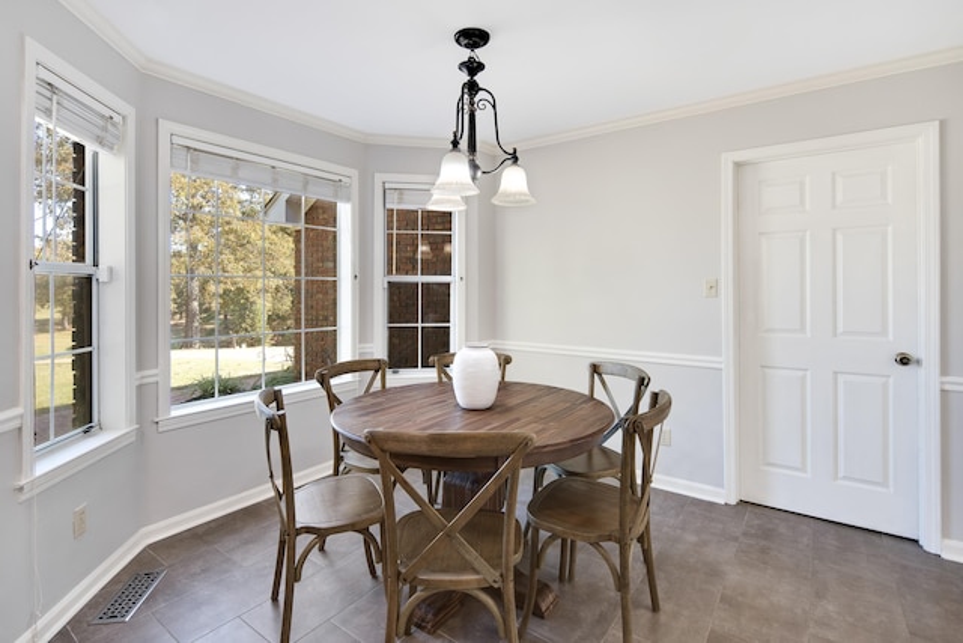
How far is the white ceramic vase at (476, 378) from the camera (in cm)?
195.6
